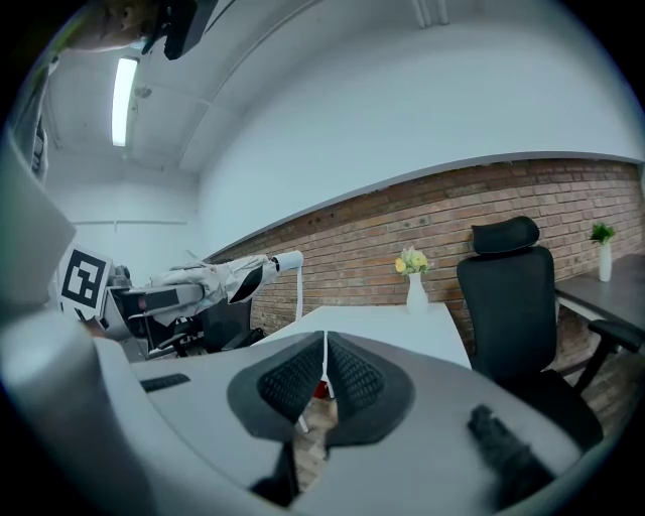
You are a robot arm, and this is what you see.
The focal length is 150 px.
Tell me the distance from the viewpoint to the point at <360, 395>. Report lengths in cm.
6.6
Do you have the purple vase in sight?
No.
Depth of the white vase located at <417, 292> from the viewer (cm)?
64.5
